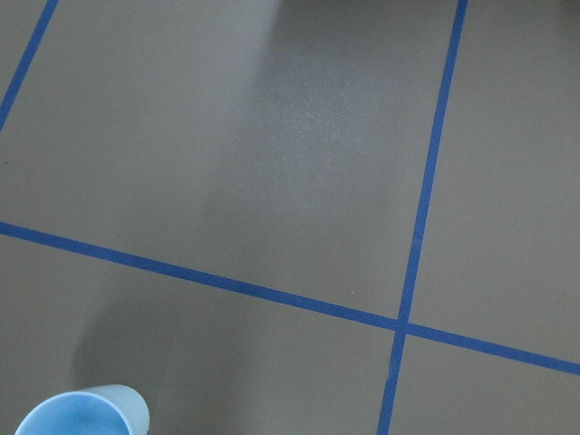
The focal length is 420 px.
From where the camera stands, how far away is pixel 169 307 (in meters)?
0.363

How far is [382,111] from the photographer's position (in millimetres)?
415

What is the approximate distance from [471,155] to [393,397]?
241mm

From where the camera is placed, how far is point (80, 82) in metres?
0.394

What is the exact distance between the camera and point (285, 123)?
404mm

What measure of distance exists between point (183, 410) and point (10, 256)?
199mm

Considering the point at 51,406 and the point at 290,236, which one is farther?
the point at 290,236

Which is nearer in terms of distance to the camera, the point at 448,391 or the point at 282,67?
the point at 448,391

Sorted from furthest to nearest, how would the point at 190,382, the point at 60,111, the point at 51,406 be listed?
the point at 60,111 > the point at 190,382 > the point at 51,406

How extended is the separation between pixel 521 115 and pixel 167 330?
1.323 ft

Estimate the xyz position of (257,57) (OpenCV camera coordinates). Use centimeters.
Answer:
(-3.2, -15.7, 41.4)

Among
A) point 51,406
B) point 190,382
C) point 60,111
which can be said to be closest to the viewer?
point 51,406

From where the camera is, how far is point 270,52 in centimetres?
41.7

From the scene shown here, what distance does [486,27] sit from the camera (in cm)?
44.4

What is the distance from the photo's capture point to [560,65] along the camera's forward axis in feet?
1.452

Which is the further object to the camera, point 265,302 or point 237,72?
point 237,72

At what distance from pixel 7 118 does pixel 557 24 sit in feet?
1.863

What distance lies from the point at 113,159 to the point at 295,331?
227 mm

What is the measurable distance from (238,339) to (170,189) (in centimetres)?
14.8

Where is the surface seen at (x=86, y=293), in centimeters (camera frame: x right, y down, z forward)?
(-17.5, 6.7, 36.0)

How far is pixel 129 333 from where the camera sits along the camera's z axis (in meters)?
0.357

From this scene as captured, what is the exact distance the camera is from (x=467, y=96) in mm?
426

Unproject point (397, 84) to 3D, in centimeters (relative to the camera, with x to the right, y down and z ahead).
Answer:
(10.8, -13.2, 42.2)
